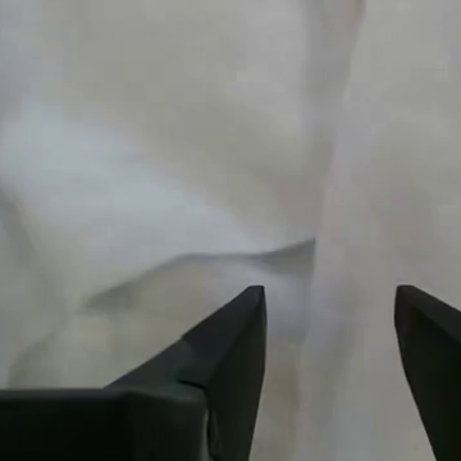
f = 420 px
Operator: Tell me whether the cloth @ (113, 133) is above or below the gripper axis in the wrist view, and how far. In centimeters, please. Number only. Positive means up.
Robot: +3.9
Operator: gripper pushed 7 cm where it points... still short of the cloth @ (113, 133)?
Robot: No
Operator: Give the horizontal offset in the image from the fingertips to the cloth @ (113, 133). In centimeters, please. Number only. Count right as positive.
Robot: -7.1
